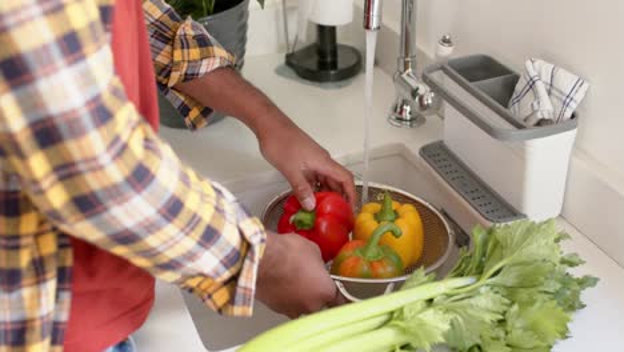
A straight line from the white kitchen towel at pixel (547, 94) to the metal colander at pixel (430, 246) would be 0.8 feet long.
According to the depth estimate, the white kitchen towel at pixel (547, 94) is 4.6 feet from the camera.
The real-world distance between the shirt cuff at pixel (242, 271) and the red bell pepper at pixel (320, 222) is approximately 1.2 feet.
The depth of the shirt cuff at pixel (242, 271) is 3.8 feet.
